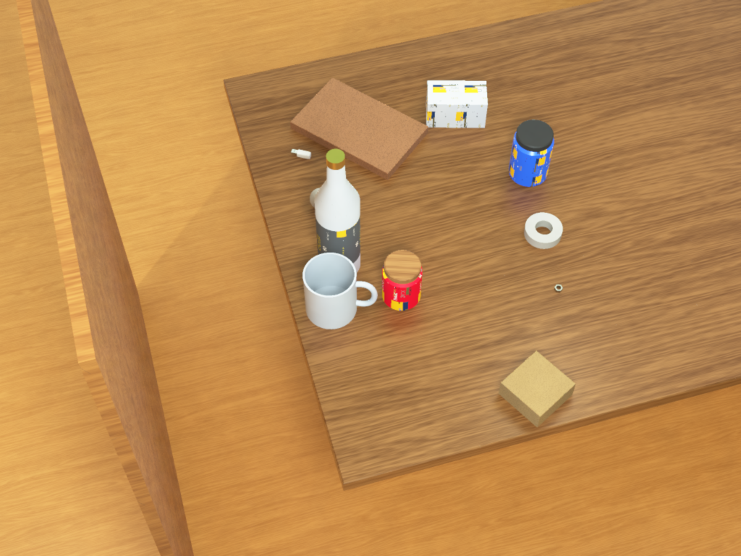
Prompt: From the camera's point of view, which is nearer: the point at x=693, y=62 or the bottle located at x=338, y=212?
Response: the bottle located at x=338, y=212

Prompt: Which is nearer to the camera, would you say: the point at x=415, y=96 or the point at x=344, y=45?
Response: the point at x=415, y=96

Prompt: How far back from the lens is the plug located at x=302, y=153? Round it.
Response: 7 ft

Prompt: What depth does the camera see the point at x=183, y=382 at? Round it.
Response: 9 ft

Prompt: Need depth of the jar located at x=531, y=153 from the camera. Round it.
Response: 7 ft

